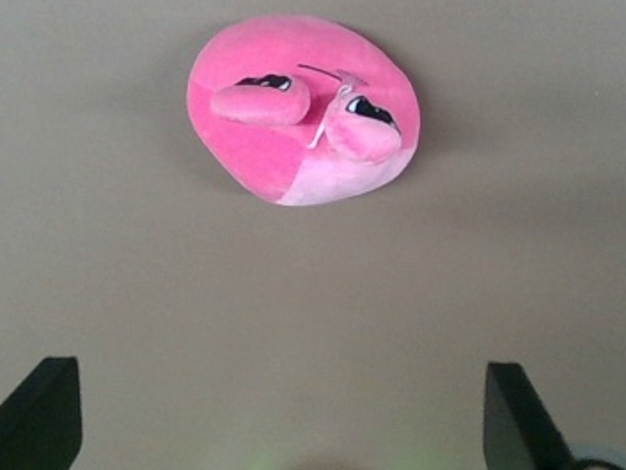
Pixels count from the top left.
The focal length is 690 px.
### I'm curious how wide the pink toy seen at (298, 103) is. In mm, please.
183

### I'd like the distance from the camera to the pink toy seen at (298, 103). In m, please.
0.440

